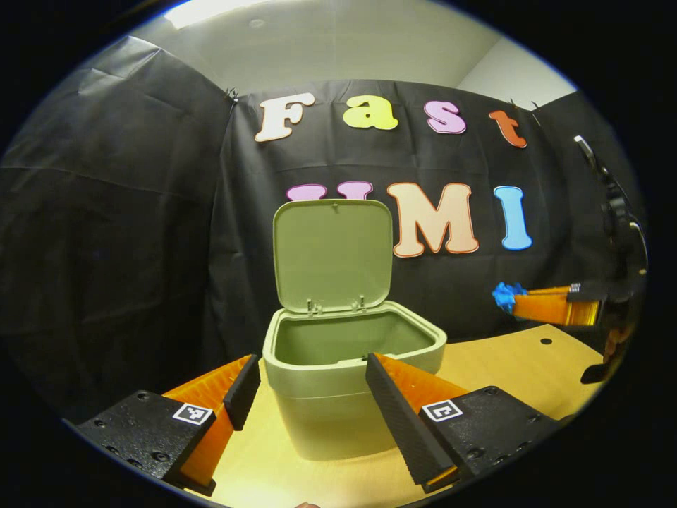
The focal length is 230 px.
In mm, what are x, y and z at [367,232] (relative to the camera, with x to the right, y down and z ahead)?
(44, -37, 335)

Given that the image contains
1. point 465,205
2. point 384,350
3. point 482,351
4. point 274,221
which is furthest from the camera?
point 465,205

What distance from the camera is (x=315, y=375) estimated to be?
17.3cm

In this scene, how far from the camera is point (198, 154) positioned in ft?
2.112

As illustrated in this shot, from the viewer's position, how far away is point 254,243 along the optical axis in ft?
2.665

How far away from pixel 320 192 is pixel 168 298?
663 mm

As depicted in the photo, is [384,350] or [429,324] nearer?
[429,324]

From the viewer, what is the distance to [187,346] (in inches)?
23.77

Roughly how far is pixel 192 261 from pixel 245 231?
0.251 meters

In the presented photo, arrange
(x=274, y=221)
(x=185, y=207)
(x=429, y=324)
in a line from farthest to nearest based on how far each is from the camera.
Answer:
(x=185, y=207)
(x=274, y=221)
(x=429, y=324)

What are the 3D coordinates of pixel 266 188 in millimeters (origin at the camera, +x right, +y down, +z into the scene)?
(-270, -287, 794)

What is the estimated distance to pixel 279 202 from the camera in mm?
788

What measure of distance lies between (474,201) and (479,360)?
2.005 feet

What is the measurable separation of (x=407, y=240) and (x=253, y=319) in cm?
68.9

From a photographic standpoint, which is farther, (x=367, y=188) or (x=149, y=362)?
(x=367, y=188)

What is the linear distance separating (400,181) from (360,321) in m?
0.596

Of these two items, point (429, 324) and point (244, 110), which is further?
point (244, 110)

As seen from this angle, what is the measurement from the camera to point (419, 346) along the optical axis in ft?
0.859

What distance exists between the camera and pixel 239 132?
795 millimetres

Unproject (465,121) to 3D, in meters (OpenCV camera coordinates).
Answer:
(0.576, -0.644, 0.679)

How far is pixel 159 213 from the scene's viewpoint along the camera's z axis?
19.55 inches

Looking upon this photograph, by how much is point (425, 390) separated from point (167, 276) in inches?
29.04

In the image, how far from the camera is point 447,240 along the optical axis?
28.67 inches
